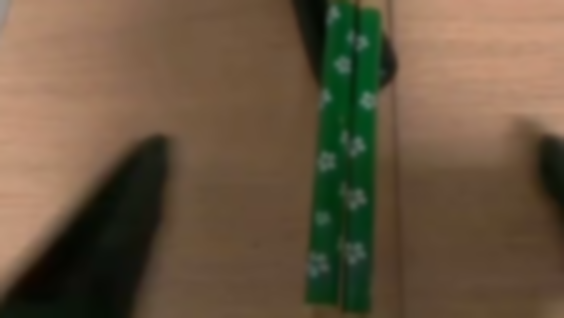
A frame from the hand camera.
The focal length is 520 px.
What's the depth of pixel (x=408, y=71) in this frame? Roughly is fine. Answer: The depth at pixel (x=408, y=71) is 15 cm.
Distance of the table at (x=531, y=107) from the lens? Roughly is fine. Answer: In camera coordinates, the table at (x=531, y=107) has a depth of 15 cm.
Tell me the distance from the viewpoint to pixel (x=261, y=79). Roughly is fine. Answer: The camera sees pixel (x=261, y=79) at a depth of 16 cm.
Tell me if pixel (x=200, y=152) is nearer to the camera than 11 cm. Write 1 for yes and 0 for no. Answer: 0
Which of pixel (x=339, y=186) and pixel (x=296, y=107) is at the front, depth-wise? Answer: For pixel (x=339, y=186) versus pixel (x=296, y=107), closer to the camera is pixel (x=339, y=186).
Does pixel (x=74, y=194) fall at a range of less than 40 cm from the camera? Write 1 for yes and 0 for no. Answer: 1
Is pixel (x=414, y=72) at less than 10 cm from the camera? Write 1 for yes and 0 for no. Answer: 0
